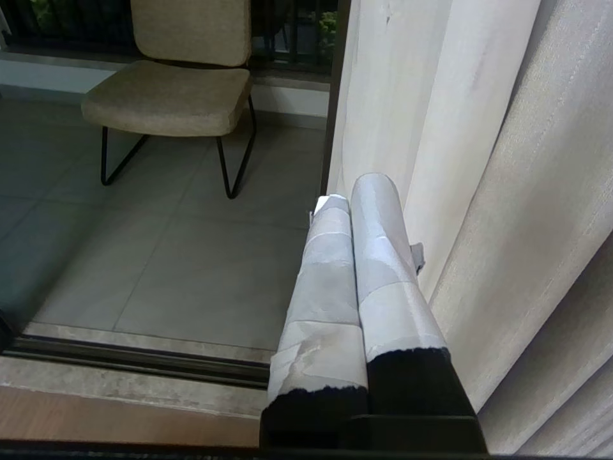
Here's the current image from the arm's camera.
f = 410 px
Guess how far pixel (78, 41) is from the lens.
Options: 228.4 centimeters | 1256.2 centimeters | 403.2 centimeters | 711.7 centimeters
228.4 centimeters

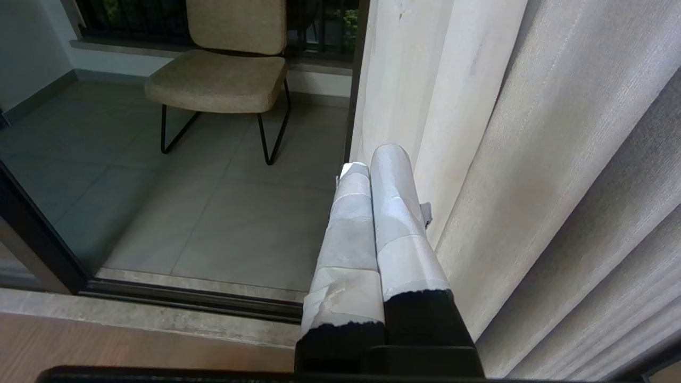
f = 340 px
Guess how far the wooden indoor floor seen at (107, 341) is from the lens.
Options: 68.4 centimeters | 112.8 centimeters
112.8 centimeters

